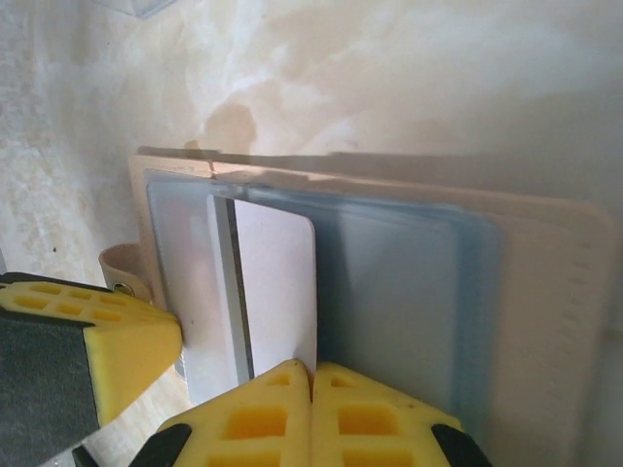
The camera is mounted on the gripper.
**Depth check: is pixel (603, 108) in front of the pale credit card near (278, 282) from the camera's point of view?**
Yep

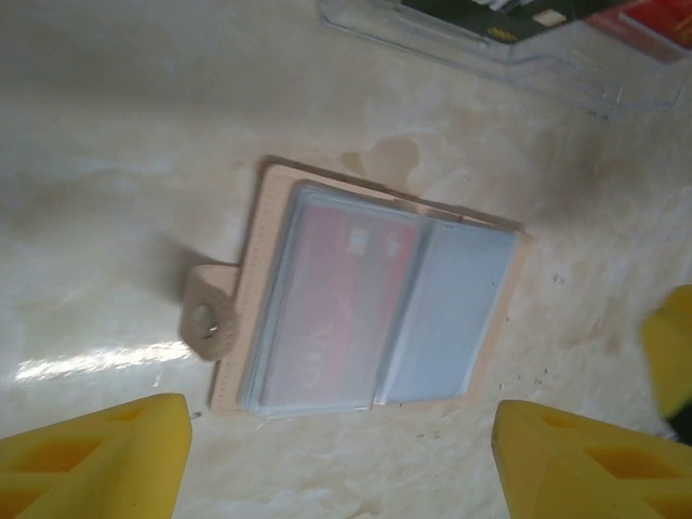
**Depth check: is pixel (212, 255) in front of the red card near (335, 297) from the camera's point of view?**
Yep

